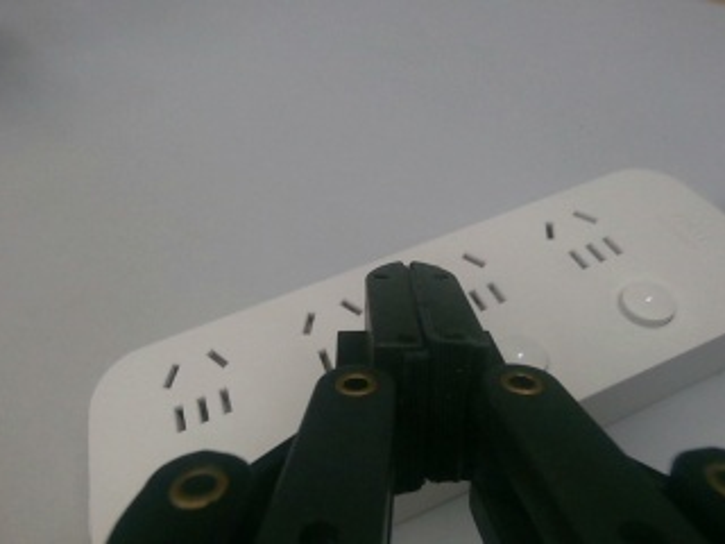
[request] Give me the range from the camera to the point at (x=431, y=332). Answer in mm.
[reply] Somewhere near 79 millimeters.
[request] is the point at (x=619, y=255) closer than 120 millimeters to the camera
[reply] No.
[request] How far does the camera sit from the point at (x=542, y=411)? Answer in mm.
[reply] I'd say 65 millimeters.
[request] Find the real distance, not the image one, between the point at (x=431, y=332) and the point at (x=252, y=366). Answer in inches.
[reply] Just about 3 inches.
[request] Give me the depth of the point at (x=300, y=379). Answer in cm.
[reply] Around 14 centimeters.
